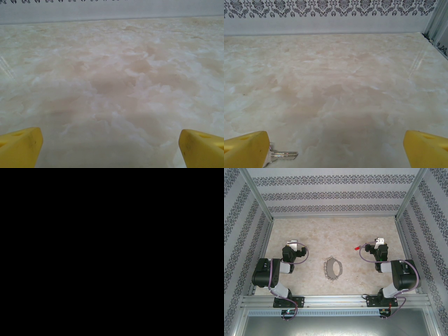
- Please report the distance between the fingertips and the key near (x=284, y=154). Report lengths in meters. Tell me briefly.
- It's 0.111 meters.
